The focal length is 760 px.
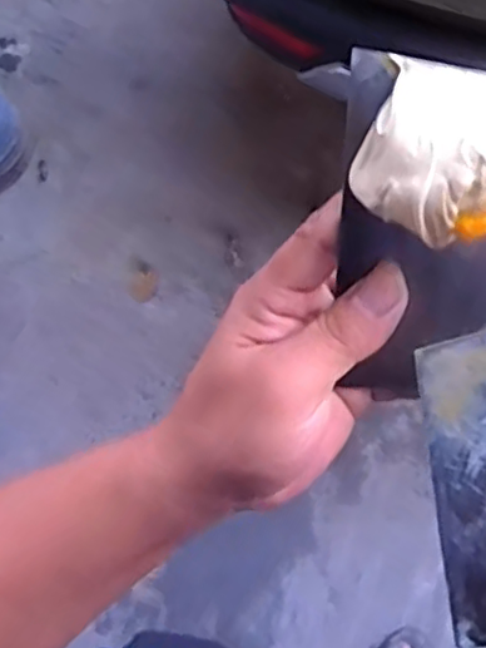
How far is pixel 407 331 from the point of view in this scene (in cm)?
29.4

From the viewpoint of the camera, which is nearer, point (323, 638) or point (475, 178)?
point (475, 178)

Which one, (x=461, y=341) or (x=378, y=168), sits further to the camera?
(x=461, y=341)

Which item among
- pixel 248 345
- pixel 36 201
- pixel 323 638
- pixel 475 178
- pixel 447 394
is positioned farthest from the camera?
pixel 36 201

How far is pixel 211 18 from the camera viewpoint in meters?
1.93

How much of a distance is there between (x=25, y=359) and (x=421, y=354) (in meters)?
1.48

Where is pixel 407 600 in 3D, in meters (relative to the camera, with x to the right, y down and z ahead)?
(0.283, 0.462, 1.370)

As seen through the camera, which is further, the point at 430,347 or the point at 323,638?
the point at 323,638

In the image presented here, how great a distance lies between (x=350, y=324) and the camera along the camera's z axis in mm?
271

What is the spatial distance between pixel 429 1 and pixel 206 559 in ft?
3.38

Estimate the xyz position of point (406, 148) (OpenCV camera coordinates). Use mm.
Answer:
(51, -54, 227)

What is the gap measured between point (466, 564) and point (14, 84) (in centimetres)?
190.4

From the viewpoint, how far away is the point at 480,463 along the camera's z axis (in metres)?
0.31

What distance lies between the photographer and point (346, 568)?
140.1 centimetres

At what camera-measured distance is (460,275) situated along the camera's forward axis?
0.28 m

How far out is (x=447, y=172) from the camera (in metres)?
0.22

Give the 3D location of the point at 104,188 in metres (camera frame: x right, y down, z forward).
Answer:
(-0.340, -0.336, 1.858)

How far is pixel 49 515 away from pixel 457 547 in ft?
0.54

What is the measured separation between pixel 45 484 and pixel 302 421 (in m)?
0.12

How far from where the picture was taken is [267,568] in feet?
4.67

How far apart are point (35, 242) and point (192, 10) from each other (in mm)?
737

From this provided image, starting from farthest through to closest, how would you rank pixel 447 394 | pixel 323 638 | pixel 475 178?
pixel 323 638 > pixel 447 394 > pixel 475 178

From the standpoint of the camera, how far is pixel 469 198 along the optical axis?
0.23 metres
